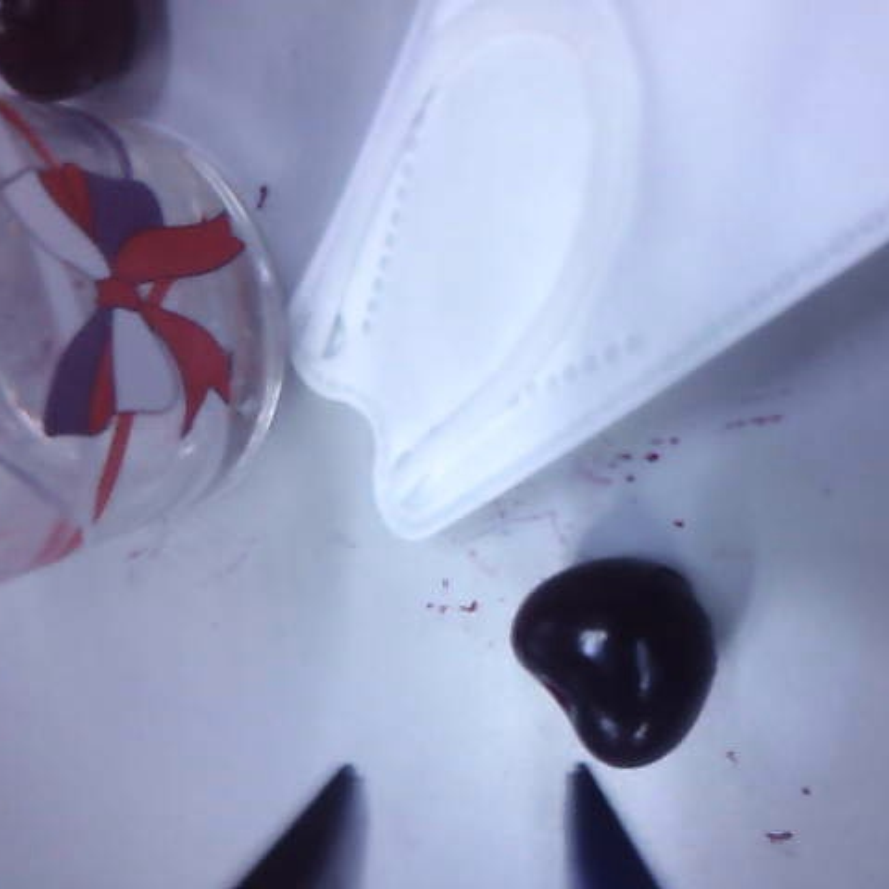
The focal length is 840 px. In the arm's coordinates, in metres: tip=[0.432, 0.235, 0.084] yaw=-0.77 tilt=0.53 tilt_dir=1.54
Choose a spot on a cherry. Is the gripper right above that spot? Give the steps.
Cherry: pixel (617, 656)
Going straight down, the gripper lands at: (557, 670)
Gap right in the picture ≈ 0.008 m
Gap up in the picture ≈ 0.003 m
Picture right, in the arm's axes = (cos(yaw), sin(yaw)) = (cos(-0.77), sin(-0.77)) = (0.718, -0.696)
Picture up, in the arm's axes = (-sin(yaw), cos(yaw)) = (0.696, 0.718)
Move = gap right × picture right + gap up × picture up = 0.008 × (0.718, -0.696) + 0.003 × (0.696, 0.718) = (0.008, -0.003) m
Target = tip + move = (0.432, 0.235) + (0.008, -0.003) = (0.440, 0.232) m
Distance to move = √(0.008² + (-0.003)²) = 0.009 m
Lined up (within 0.02 m)? 0.009 < 0.02, so yes
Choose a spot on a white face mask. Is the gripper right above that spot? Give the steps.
White face mask: pixel (682, 206)
Going straight down, the gripper lands at: (557, 670)
Gap right in the picture ≈ 0.016 m
Gap up in the picture ≈ 0.064 m
Picture right, in the arm's axes = (cos(yaw), sin(yaw)) = (cos(-0.77), sin(-0.77)) = (0.718, -0.696)
Picture up, in the arm's axes = (-sin(yaw), cos(yaw)) = (0.696, 0.718)
Move = gap right × picture right + gap up × picture up = 0.016 × (0.718, -0.696) + 0.064 × (0.696, 0.718) = (0.056, 0.035) m
Target = tip + move = (0.432, 0.235) + (0.056, 0.035) = (0.488, 0.270) m
Distance to move = √(0.056² + 0.035²) = 0.066 m
Lined up (within 0.02 m)? 0.066 ≥ 0.02, so no
